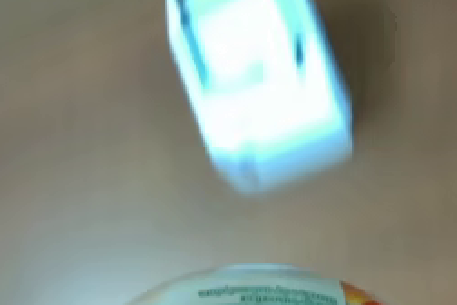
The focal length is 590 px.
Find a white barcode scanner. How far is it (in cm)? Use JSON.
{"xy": [249, 40], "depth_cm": 37.2}
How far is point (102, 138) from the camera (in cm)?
49.4
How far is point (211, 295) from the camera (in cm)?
8.9
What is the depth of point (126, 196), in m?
0.47
